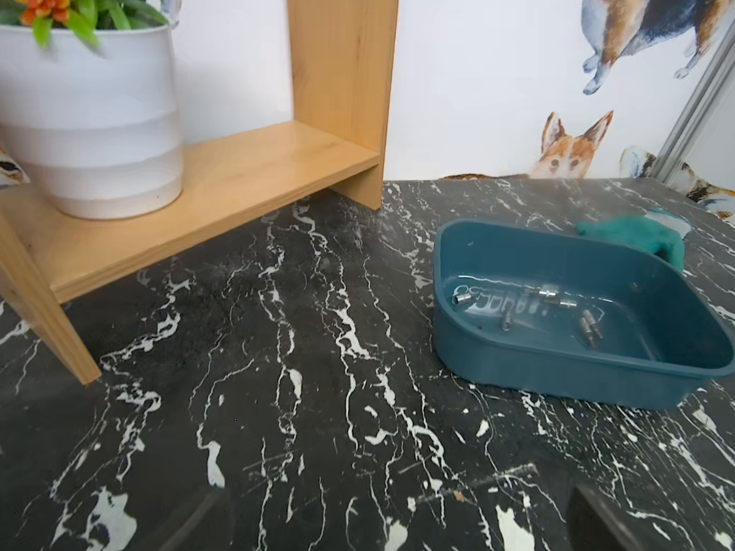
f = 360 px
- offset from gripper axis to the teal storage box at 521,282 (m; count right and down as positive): [0.133, 0.073]
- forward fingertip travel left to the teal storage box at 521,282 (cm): 30.1
